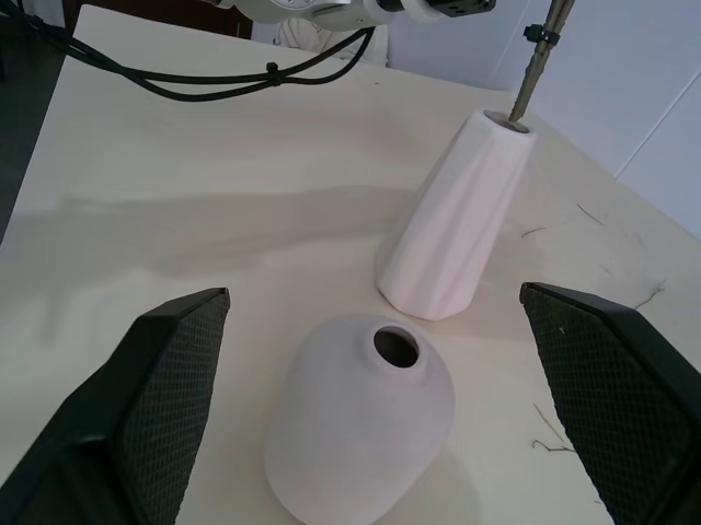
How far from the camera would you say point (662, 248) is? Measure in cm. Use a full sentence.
Along the camera's viewing axis, point (662, 248) is 52.1 centimetres out.
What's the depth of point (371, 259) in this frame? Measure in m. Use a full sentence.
Point (371, 259) has a depth from the camera of 0.349 metres.
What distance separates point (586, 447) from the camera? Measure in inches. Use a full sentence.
The distance between the lens and point (586, 447) is 3.0 inches.
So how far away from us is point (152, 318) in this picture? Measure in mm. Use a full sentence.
The estimated depth of point (152, 318) from the camera is 75 millimetres.
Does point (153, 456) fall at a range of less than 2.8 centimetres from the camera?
No.
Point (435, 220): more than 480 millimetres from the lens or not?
No.
